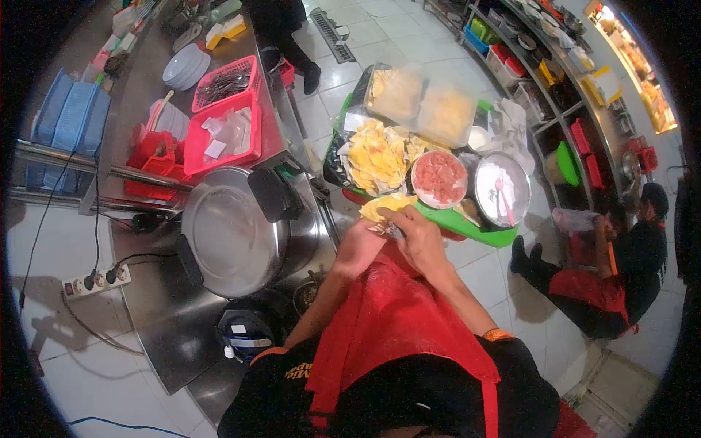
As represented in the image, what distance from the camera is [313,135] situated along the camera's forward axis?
4.746ft

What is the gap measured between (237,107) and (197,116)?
7.36 inches

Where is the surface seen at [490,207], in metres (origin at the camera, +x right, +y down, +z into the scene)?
(0.458, -0.069, 0.634)

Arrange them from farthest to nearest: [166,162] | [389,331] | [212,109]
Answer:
1. [212,109]
2. [166,162]
3. [389,331]

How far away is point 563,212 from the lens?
0.903 metres

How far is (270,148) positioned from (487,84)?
2117 mm

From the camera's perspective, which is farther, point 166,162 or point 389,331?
point 166,162

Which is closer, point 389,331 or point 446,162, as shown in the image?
point 389,331

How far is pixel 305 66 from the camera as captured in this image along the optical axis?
5.167 feet

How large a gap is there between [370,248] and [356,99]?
0.516m

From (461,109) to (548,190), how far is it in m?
1.539

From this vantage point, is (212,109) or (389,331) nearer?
(389,331)

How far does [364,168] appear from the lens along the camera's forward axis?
61.3 centimetres

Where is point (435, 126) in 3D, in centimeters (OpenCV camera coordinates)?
(25.2, -30.4, 59.1)

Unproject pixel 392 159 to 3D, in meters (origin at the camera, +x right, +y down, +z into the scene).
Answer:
(0.113, -0.187, 0.592)

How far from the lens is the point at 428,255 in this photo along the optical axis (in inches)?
14.00

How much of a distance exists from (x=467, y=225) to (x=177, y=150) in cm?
102.8

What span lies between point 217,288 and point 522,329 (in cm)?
221.4

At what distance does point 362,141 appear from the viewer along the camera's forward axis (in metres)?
0.623

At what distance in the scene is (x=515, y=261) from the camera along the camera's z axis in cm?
137.5

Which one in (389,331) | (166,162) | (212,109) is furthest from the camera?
(212,109)

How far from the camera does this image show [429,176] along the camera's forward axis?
615 millimetres

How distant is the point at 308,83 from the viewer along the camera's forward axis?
1.576 metres
